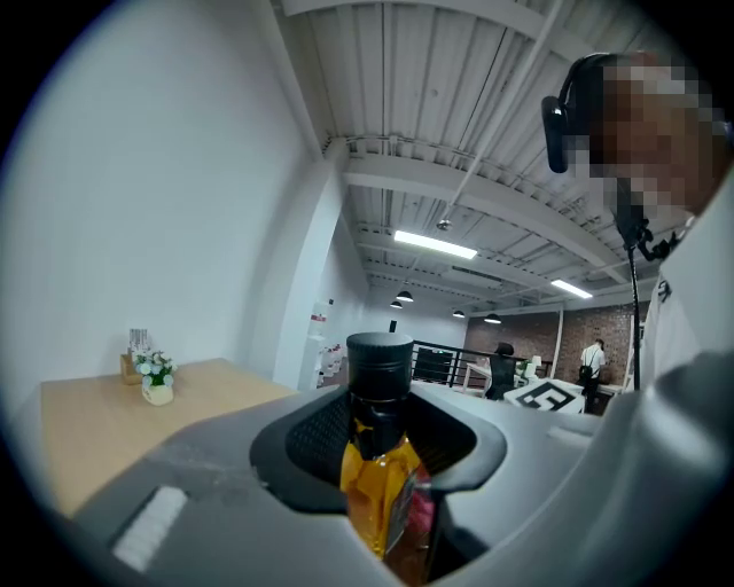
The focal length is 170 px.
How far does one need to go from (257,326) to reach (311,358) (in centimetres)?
86.8

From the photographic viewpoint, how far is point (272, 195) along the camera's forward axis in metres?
1.058

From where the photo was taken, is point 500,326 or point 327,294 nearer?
point 327,294

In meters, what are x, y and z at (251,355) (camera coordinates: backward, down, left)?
(-1.149, 0.465, 0.931)

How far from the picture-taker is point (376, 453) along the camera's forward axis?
0.082 meters

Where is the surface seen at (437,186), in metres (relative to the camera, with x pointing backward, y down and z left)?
(-1.520, -1.116, -0.665)

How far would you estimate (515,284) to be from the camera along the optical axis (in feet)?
12.373

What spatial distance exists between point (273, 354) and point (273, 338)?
12.1cm

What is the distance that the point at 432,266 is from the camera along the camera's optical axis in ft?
13.701

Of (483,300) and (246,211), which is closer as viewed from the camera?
(246,211)

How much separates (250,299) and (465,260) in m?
3.695

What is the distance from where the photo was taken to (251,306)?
112.4 cm

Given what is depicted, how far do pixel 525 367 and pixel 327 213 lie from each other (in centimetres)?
371.2

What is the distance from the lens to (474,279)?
3819 mm

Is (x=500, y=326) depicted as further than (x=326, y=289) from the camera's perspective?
Yes

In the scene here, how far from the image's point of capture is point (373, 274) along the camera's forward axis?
489.6 centimetres

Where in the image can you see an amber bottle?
[379,482]

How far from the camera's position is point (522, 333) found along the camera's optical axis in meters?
4.340
